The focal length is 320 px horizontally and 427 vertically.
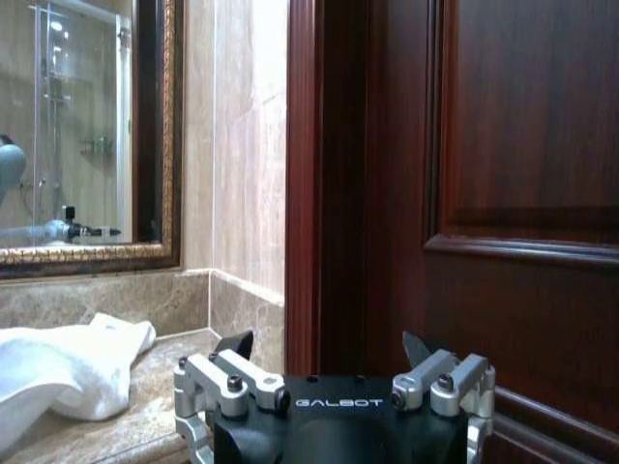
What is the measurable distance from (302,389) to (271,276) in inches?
19.16

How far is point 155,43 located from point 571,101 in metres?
0.806

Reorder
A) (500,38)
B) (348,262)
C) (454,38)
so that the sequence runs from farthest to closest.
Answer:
(348,262), (454,38), (500,38)

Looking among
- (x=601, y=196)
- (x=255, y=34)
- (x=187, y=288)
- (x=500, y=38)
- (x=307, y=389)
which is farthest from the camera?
(x=187, y=288)

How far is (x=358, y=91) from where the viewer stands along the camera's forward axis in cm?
53.0

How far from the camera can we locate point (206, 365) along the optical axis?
13.9 centimetres

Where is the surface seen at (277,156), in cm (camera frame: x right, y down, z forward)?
(-6.8, -11.3, 60.6)

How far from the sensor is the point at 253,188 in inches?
26.55

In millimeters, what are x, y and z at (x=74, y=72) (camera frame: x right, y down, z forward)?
(-1387, -705, 1823)

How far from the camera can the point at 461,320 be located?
0.412 meters

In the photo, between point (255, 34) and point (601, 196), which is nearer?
point (601, 196)

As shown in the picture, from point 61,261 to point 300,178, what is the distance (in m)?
0.522

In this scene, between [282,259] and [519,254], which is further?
[282,259]

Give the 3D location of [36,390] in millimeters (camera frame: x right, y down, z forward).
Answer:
(-351, 149, 396)

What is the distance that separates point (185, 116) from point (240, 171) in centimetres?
20.2

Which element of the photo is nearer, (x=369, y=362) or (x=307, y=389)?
(x=307, y=389)

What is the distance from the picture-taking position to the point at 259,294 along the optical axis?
0.621 meters

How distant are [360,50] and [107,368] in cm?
54.5

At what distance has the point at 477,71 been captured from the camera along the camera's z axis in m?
0.400

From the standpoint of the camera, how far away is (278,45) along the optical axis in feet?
2.022

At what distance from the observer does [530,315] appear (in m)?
0.351

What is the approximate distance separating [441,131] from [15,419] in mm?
616

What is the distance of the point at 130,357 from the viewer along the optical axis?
23.86 inches
